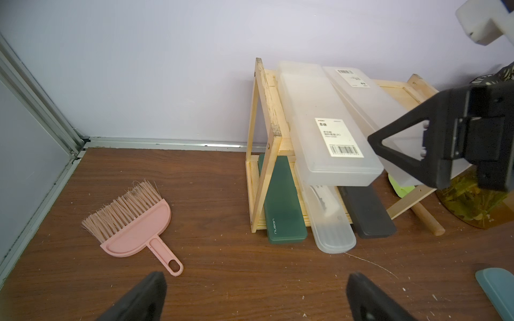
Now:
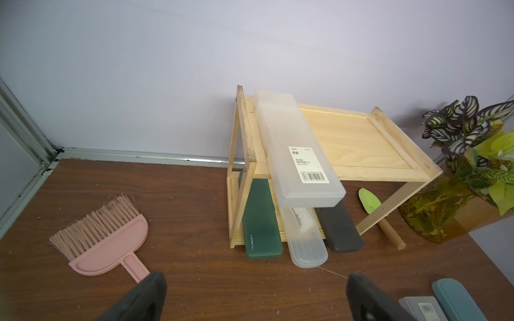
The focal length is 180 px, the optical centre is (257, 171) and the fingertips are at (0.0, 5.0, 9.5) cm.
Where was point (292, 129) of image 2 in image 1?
[319, 99]
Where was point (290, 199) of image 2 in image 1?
[316, 174]
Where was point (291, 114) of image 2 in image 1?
[318, 84]
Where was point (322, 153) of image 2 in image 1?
[354, 125]
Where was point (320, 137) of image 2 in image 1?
[351, 109]
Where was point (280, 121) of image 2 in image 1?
[305, 92]
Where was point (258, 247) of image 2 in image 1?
[281, 231]
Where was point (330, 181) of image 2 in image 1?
[364, 155]
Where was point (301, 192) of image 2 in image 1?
[330, 166]
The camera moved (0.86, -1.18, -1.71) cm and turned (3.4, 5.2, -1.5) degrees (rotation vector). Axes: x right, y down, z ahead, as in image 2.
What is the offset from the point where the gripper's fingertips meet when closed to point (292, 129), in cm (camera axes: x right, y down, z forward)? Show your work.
Match in image 1: (319, 99)
Lens distortion: small, but non-square pixels can throw off triangulation
Estimated depth ~ 24.1 cm
Right of the camera ~ 4.8 cm
Down from the camera ~ -5.3 cm
From the fingertips = (right, down, depth) - fingertips = (4.8, -5.3, 24.1) - (0.0, 5.0, 9.5) = (4.8, -10.3, 14.6) cm
Would closing now pinch that exact spot? no
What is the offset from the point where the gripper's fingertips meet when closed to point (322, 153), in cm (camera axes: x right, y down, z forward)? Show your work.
Match in image 1: (354, 125)
Lens distortion: small, but non-square pixels can throw off triangulation
Estimated depth ~ 21.8 cm
Right of the camera ~ 7.9 cm
Down from the camera ~ -2.0 cm
From the fingertips = (right, down, depth) - fingertips = (7.9, -2.0, 21.8) - (0.0, 5.0, 9.5) = (7.9, -7.0, 12.3) cm
Would closing now pinch that exact spot? no
